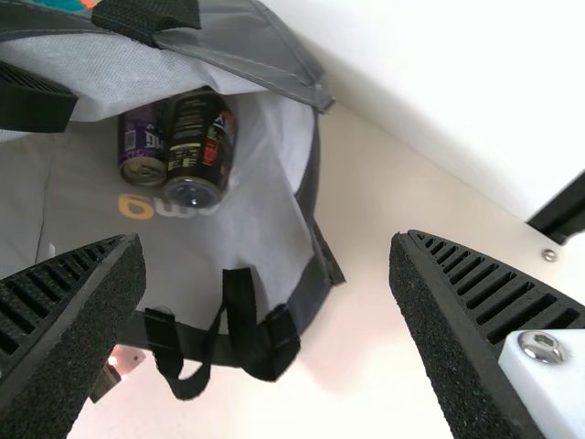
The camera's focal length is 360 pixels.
Q1. Which is nearest the camera out of the purple can at (144,143) and the spot at pixel (233,371)? Tell me briefly.
A1. The spot at pixel (233,371), I think.

Q2. Depth reading at the black container at (200,143)? Tell me briefly.
A2. 38 cm, roughly.

Q3. Range to the spot at pixel (324,330)? Tell me briefly.
A3. Approximately 35 cm.

Q4. What's the depth to the spot at pixel (494,346)? Tell me briefly.
A4. Approximately 7 cm.

Q5. Roughly how far is the purple can at (144,143) from the black container at (200,143) in the actual scene? Answer in a sentence.
A5. I'd say 6 cm.

Q6. Which is farther away in this picture, the spot at pixel (499,327) or the spot at pixel (536,150)? Answer in a sentence.
A6. The spot at pixel (536,150) is the more distant one.

Q7. what is distance between the spot at pixel (501,304) and the spot at pixel (233,371)
Tell me briefly.
A7. Roughly 30 cm in a straight line.

